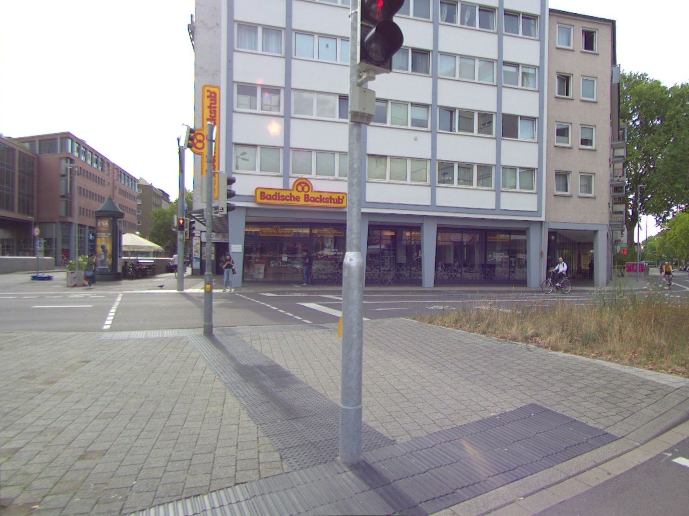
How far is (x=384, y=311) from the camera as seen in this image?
1021cm

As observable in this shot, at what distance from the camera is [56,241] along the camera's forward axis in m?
69.1

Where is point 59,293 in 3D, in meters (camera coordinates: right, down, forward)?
(-9.41, 1.12, 14.50)

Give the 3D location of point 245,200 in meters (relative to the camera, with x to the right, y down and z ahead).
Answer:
(-4.80, -2.70, 20.91)

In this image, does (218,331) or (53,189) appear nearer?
(218,331)

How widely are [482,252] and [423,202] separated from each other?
6801 mm

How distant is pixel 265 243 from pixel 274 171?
1157 centimetres

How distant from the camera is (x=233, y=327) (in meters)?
8.62

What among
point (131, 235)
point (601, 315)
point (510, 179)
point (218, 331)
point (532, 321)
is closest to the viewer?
point (601, 315)

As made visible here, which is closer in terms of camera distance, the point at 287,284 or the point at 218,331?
the point at 218,331

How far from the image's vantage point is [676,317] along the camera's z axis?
6.97 meters

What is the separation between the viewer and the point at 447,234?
93.2 ft

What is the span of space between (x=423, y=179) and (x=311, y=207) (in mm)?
6107

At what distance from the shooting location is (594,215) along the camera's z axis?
25.1 metres

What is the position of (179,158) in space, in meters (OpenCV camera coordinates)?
(-7.29, -4.28, 19.28)

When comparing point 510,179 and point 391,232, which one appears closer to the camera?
point 510,179

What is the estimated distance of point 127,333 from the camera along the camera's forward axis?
8.01m

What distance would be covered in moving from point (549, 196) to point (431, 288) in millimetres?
11415

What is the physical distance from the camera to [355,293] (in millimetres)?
3109

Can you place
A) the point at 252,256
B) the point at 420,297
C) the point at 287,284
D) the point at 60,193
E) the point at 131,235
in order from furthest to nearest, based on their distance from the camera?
the point at 60,193 → the point at 131,235 → the point at 252,256 → the point at 287,284 → the point at 420,297

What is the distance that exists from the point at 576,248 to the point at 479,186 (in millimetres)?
26131

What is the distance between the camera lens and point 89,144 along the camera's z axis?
7841 centimetres

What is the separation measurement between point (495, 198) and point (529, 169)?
2876 millimetres
